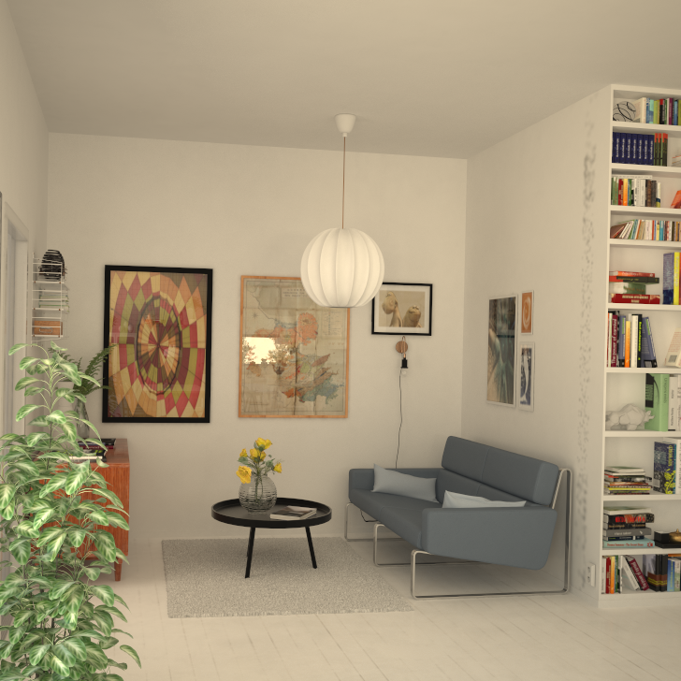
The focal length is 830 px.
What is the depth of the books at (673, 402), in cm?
478.8
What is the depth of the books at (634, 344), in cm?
473.1
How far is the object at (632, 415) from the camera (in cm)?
470.8
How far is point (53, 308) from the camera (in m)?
5.476
